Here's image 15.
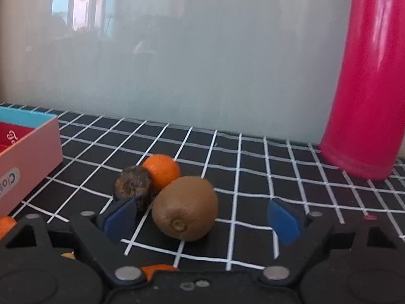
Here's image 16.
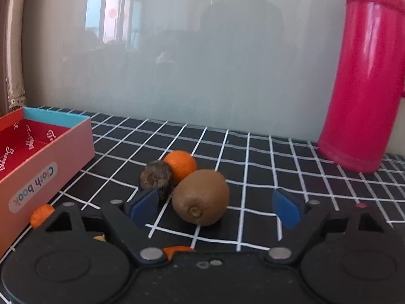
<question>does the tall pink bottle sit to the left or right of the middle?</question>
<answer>right</answer>
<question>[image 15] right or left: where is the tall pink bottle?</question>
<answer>right</answer>
